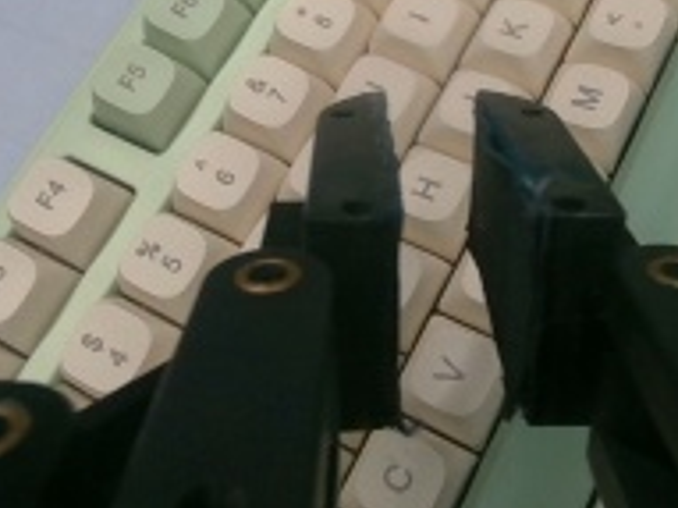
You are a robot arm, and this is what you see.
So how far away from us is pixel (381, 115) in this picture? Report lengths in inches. 4.2 in.
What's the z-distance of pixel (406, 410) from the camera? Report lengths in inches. 5.0 in.
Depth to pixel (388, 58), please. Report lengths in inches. 6.0 in.
